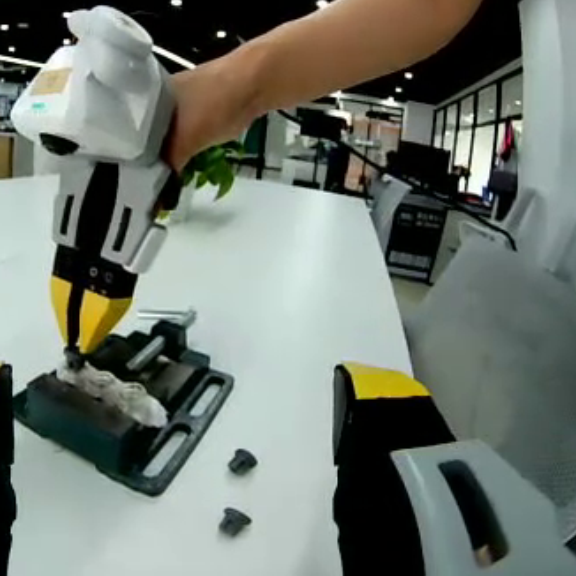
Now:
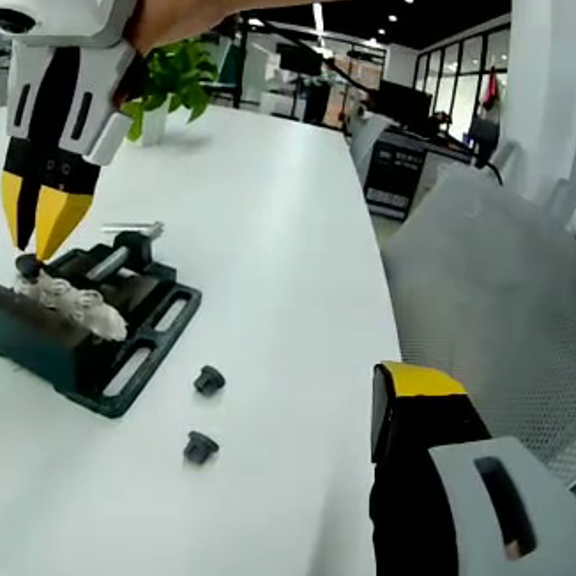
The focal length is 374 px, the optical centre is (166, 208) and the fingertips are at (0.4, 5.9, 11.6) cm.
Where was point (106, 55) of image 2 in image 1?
[144, 173]
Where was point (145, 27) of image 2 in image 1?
[179, 141]
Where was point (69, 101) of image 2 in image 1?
[110, 214]
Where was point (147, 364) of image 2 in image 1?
[184, 447]
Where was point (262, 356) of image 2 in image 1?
[290, 434]
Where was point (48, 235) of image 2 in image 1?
[92, 333]
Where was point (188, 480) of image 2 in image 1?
[222, 551]
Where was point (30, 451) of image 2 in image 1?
[73, 524]
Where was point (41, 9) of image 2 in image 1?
[84, 136]
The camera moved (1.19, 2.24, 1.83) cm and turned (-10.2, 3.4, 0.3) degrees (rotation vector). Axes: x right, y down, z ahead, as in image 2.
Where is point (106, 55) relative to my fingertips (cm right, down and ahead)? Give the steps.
Match in image 1: (144, 173)
Lens distortion: too large to triangulate
Depth ≈ 18.6 cm
Right of the camera ≈ -3.2 cm
Down from the camera ≈ -8.1 cm
Offset = (right, down, depth) − fingertips = (-3.2, -8.1, 18.6) − (0.4, 5.9, 11.6) = (-3.6, -14.0, 7.0) cm
Between the fingers? no
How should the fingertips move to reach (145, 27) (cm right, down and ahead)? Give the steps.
Match in image 1: (179, 141)
Lens distortion: too large to triangulate
Depth ≈ 19.0 cm
Right of the camera ≈ -1.1 cm
Down from the camera ≈ -10.0 cm
Offset = (right, down, depth) − fingertips = (-1.1, -10.0, 19.0) − (0.4, 5.9, 11.6) = (-1.5, -15.9, 7.4) cm
Between the fingers? no
